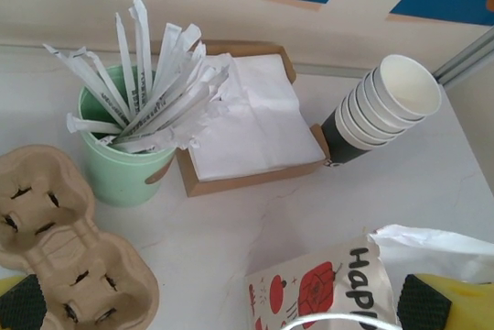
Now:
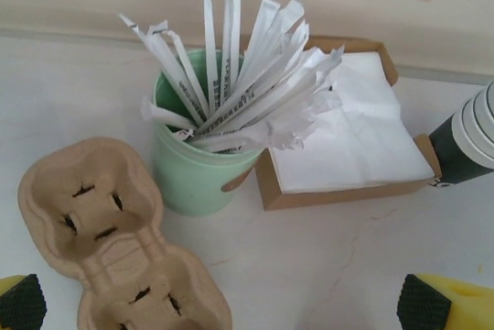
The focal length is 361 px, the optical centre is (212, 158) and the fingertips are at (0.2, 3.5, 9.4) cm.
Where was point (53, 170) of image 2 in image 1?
out of view
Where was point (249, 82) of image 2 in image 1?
[161, 91]
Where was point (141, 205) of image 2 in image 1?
[75, 201]
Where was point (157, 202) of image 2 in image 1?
[89, 197]
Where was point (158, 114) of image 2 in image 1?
[83, 126]
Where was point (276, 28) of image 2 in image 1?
[179, 48]
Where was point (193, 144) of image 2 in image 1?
[115, 147]
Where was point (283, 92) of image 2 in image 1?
[186, 101]
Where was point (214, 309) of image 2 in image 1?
[143, 281]
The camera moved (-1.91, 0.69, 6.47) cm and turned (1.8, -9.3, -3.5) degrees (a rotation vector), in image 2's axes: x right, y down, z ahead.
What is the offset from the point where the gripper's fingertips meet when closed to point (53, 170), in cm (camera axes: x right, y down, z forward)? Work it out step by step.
Match in image 1: out of view, so can't triangulate
Depth by eye ~ 30.2 cm
Right of the camera = (x - centre x) * depth / focal length = (53 - 212) * 30.2 / 361 = -13.3 cm
Down from the camera = (y - centre y) * depth / focal length = (170 - 158) * 30.2 / 361 = 1.0 cm
Offset = (right, down, depth) - fingertips = (-13.3, 1.0, 30.2) - (0.2, 3.5, 9.4) = (-13.5, -2.5, 20.8) cm
Would the fingertips close on that exact spot? no
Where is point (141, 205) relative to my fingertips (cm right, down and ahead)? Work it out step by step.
Match in image 1: (75, 201)
Lens distortion: small
With the camera's turn undone = (75, 201) rotated by (-1.8, 9.3, 3.5) degrees = (136, 204)
Disparity in x = 136 - 141 = -5 px, too small to triangulate
Depth by eye ~ 31.9 cm
Right of the camera = (x - centre x) * depth / focal length = (141 - 212) * 31.9 / 361 = -6.3 cm
Down from the camera = (y - centre y) * depth / focal length = (205 - 158) * 31.9 / 361 = 4.2 cm
Offset = (right, down, depth) - fingertips = (-6.3, 4.2, 31.9) - (0.2, 3.5, 9.4) = (-6.5, 0.7, 22.5) cm
Would the fingertips close on that exact spot? no
